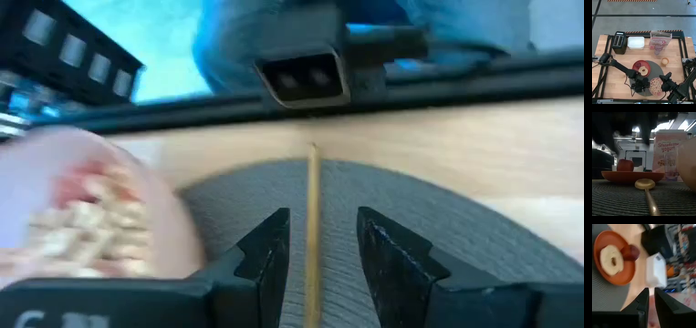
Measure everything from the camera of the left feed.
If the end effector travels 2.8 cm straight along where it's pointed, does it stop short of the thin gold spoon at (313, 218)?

Yep.

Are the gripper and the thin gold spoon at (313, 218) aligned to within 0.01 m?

Nope.

